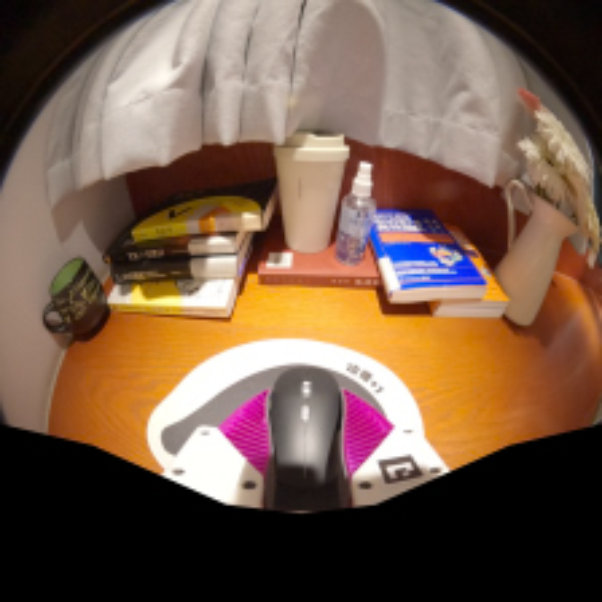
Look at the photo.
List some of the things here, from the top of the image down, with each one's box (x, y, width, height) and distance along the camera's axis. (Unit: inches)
white travel cup: [274, 132, 75, 121], 9.1 in
clear spray bottle: [336, 161, 40, 105], 10.0 in
yellow book: [129, 177, 148, 65], 10.9 in
blue book: [371, 210, 115, 94], 11.0 in
red book: [258, 215, 124, 73], 12.2 in
yellow book: [430, 223, 81, 94], 10.2 in
black book: [102, 228, 145, 35], 10.7 in
yellow book: [108, 277, 131, 40], 10.5 in

